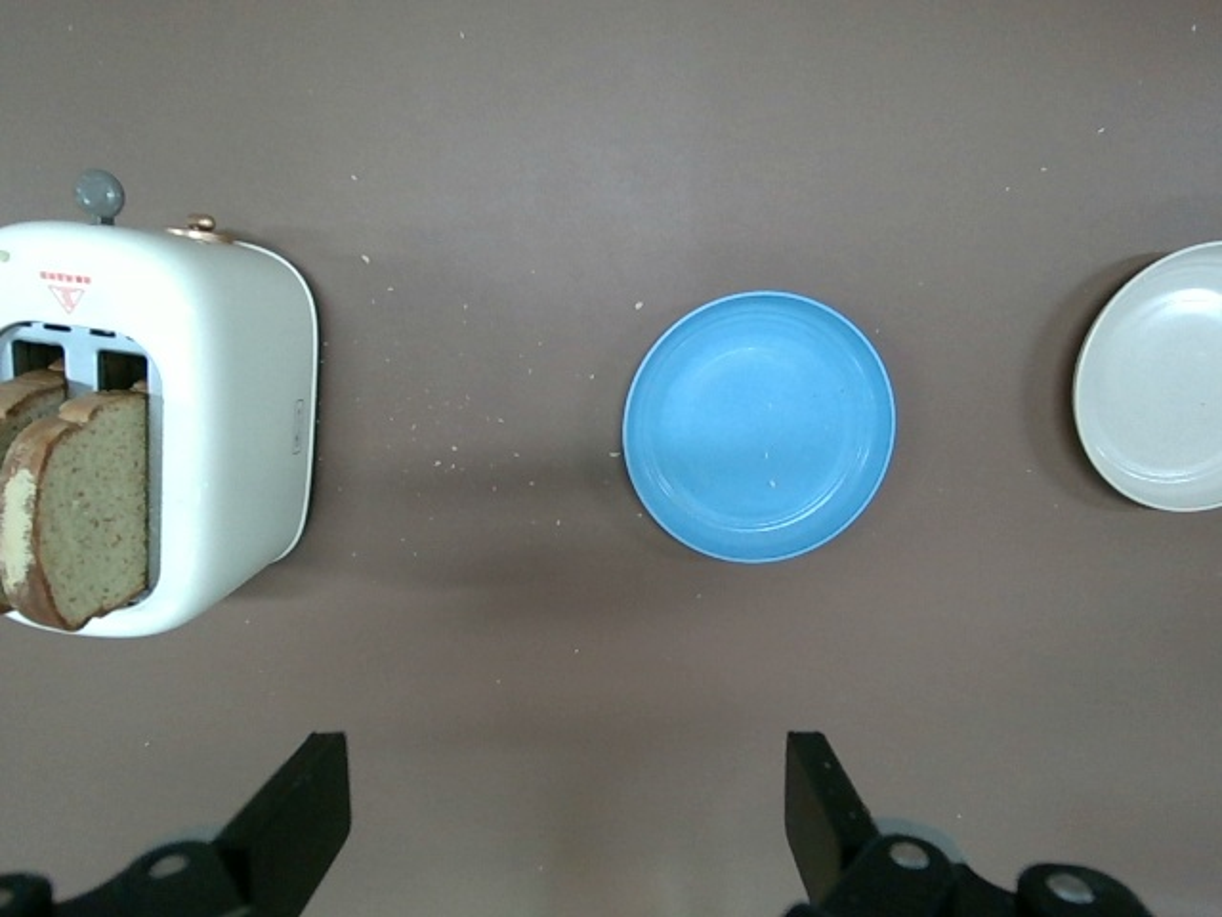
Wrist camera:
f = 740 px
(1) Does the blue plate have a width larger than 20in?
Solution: No.
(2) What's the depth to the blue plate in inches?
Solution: 21.7in.
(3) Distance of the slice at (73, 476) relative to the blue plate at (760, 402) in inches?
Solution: 16.5in.
